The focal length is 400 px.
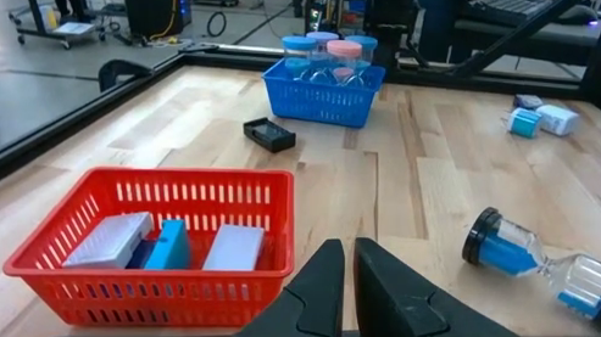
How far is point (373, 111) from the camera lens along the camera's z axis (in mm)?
580

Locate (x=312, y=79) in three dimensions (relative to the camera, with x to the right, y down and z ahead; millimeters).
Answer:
(16, -115, 516)

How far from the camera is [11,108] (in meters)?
2.626

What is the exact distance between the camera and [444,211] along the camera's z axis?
1.192 feet

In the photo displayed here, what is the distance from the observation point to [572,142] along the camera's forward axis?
1.664 ft

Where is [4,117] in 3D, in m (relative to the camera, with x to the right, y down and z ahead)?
(-1.843, -0.317, 2.509)

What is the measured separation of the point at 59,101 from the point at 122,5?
6.774 feet

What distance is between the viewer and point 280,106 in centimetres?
53.1

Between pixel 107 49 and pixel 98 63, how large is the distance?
1.477 feet

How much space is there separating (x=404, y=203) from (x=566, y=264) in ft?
0.464

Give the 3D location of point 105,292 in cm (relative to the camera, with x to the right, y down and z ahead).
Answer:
(-10.9, 7.0, 22.0)

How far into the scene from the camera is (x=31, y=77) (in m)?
3.176

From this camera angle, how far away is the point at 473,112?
59.1 centimetres

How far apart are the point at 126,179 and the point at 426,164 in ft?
1.011

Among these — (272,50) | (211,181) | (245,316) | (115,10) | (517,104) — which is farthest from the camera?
(115,10)

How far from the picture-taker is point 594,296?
24.2cm

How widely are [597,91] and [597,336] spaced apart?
21.83 inches

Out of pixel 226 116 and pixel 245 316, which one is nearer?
pixel 245 316

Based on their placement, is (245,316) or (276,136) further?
(276,136)

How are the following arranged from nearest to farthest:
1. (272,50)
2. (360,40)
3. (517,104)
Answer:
1. (360,40)
2. (517,104)
3. (272,50)

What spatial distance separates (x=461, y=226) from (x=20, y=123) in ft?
9.193

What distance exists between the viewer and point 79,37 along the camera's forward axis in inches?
153.59

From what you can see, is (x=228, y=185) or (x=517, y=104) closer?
(x=228, y=185)
